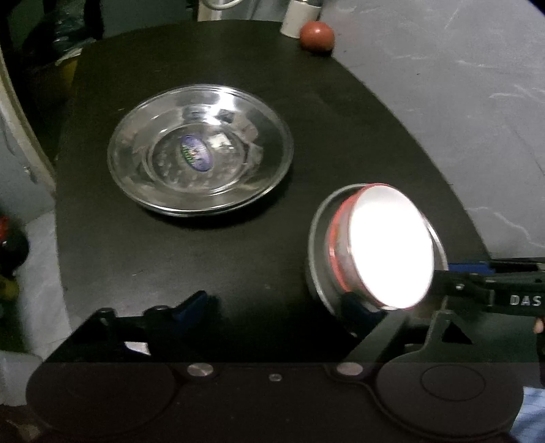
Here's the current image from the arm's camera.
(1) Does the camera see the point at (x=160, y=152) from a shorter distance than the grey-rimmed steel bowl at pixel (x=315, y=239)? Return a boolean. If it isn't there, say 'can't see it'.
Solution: False
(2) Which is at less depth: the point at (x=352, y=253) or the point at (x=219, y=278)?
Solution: The point at (x=352, y=253).
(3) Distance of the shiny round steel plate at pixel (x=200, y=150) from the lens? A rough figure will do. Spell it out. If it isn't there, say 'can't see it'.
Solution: Twenty-two centimetres.
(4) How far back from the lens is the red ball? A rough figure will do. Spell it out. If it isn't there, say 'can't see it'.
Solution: Thirty-seven centimetres.
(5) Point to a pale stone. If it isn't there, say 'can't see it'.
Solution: can't see it
